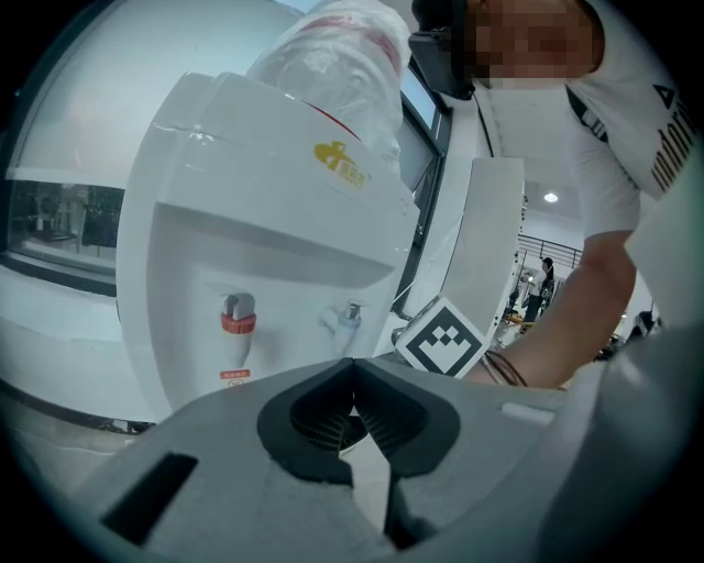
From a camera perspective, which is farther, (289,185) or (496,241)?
(496,241)

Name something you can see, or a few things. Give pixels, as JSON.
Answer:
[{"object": "bottle", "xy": [340, 54]}]

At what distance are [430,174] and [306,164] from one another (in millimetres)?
1613

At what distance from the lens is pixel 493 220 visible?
0.933 meters

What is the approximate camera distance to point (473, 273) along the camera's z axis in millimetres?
1011

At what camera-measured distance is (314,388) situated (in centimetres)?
6.5

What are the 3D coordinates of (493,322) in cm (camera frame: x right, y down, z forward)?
(93.1, 29.5, 87.6)

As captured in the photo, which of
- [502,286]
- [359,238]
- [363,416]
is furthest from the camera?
[502,286]

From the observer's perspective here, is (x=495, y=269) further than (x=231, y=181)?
Yes

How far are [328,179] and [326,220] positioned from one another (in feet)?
0.111

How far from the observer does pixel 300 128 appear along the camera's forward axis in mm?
97

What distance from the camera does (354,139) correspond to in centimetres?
12.5

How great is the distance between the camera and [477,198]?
101.7 centimetres

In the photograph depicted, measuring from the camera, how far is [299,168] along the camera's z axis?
0.349 feet

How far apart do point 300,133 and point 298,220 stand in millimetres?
68

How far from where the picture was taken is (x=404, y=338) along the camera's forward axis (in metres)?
0.135

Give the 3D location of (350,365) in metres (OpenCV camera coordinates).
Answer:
(-0.001, 0.054, 0.094)

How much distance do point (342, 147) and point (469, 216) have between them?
135.3cm
